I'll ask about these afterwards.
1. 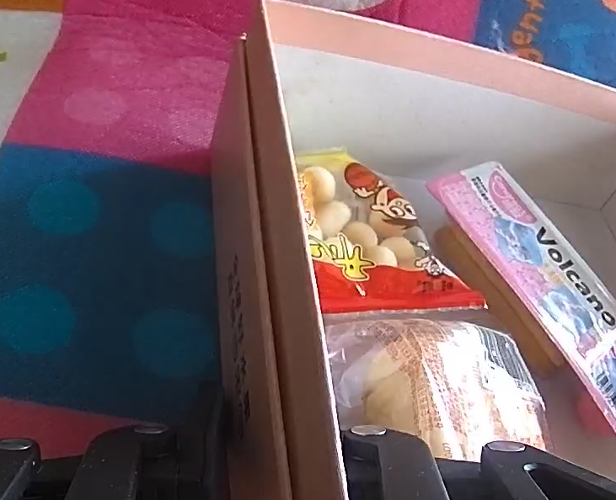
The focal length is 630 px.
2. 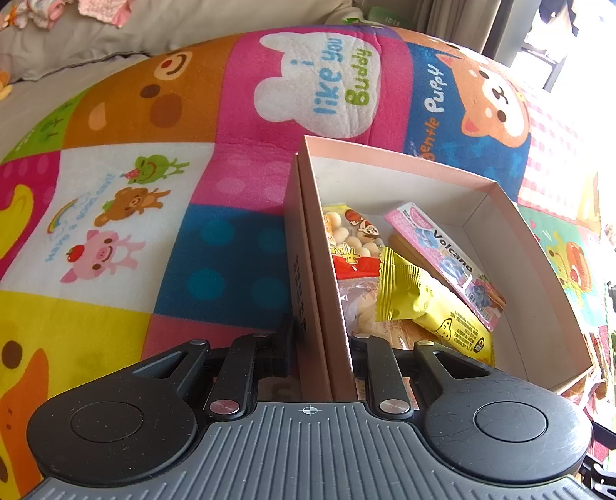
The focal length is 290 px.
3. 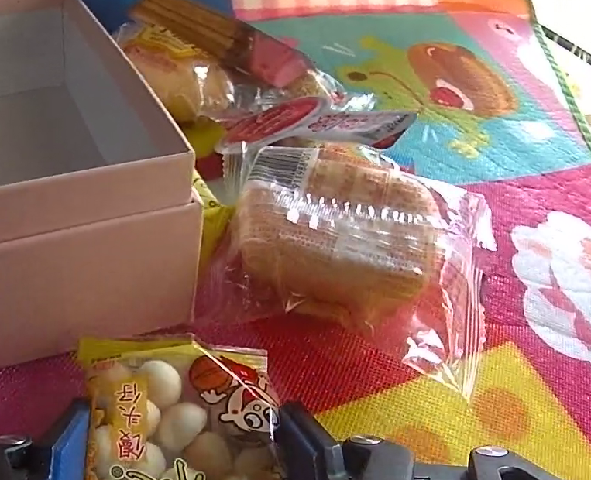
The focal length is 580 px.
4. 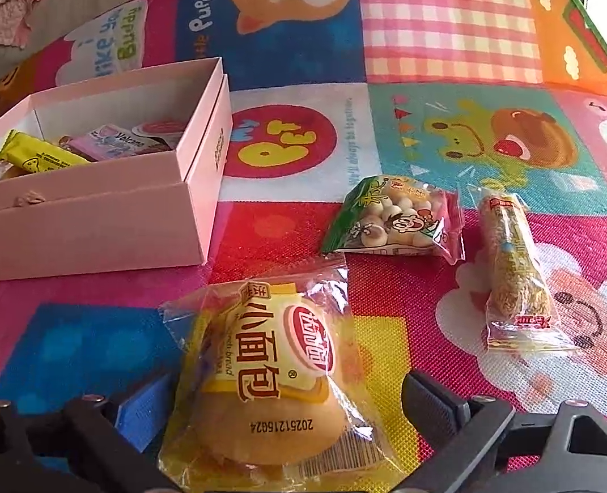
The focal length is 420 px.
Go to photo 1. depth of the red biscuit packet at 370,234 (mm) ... 203
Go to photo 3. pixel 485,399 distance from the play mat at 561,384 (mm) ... 40
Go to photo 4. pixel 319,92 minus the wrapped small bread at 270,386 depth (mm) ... 271
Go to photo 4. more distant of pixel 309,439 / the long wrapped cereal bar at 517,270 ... long wrapped cereal bar at 517,270
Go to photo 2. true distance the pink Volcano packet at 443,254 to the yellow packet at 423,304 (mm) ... 101
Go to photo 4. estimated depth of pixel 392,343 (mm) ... 181
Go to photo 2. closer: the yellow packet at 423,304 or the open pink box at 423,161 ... yellow packet
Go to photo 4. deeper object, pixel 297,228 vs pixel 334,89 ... pixel 334,89
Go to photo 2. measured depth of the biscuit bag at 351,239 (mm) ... 202
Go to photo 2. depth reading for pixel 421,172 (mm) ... 214
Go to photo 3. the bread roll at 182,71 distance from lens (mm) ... 278
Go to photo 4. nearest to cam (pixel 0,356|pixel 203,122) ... pixel 0,356
